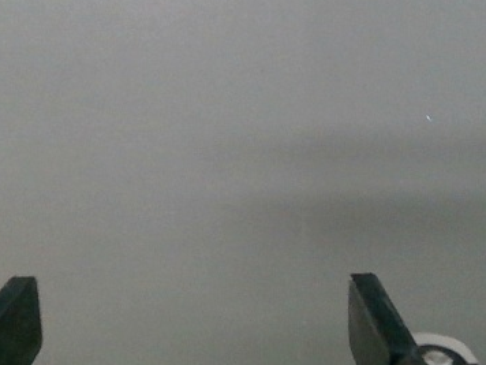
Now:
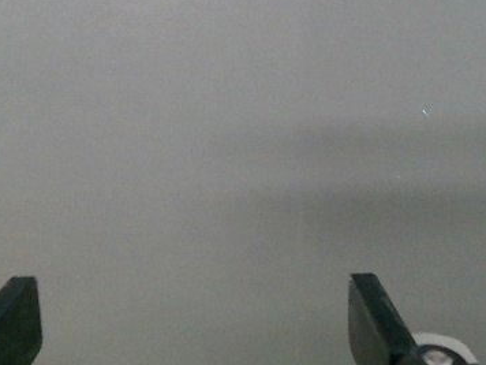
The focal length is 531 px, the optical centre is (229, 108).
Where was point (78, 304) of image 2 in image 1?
[81, 304]
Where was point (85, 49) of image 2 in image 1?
[92, 52]
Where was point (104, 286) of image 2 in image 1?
[108, 287]
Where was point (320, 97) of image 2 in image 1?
[324, 101]
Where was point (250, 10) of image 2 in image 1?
[257, 14]
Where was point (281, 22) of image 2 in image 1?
[287, 27]
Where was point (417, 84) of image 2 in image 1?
[420, 89]
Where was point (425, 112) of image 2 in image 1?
[428, 117]
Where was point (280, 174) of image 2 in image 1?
[284, 177]
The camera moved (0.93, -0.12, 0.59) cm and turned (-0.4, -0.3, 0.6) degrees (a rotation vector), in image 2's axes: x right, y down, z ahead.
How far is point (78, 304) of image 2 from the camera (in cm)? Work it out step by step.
In image 1: (81, 304)
Lens distortion: small
Without the rotation = (81, 304) rotated by (0.4, 0.3, -0.6) degrees = (86, 301)
Disparity in x = 86 - 78 = 8 px, too small to triangulate
Depth: about 63.9 cm
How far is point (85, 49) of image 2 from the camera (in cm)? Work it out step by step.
In image 1: (92, 52)
Lens distortion: small
Without the rotation = (92, 52) rotated by (0.4, 0.3, -0.6) degrees = (94, 50)
Disparity in x = 94 - 85 = 9 px, too small to triangulate
Depth: about 57.8 cm
